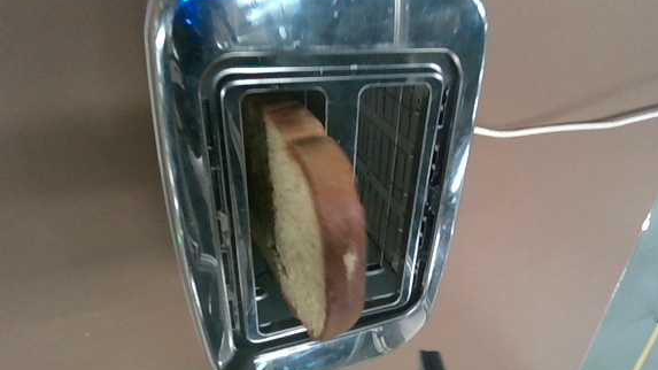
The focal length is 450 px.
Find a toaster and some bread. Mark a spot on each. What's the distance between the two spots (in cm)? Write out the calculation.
Toaster: at (363, 28), depth ≈ 18.2 cm
Bread: at (307, 215), depth ≈ 18.7 cm
Offset across the image ≈ 8.0 cm
Depth offset = 18.7 − 18.2 = 0.5 cm
Distance = √(offset across the image² + depth offset²) = √(8.0² + 0.5²) = 8.0 cm
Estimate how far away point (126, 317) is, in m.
0.419
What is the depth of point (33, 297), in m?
0.373
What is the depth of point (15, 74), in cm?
29.2
